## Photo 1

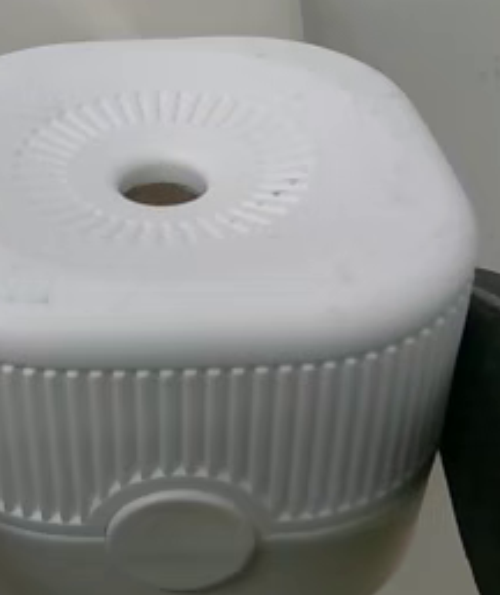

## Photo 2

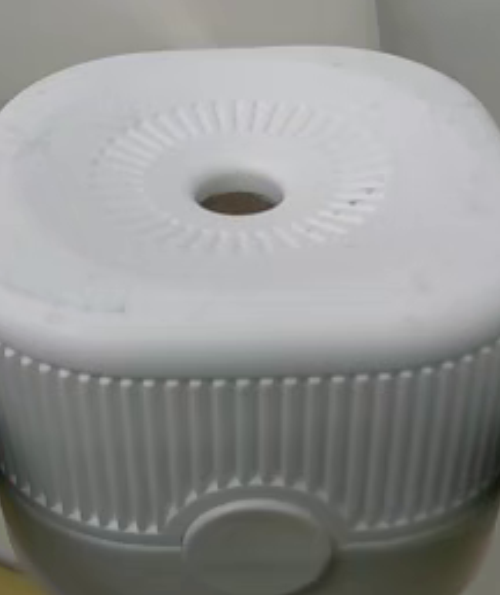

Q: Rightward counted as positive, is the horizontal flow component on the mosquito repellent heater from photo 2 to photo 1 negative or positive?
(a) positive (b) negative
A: (b) negative
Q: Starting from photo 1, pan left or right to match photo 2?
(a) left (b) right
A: (a) left
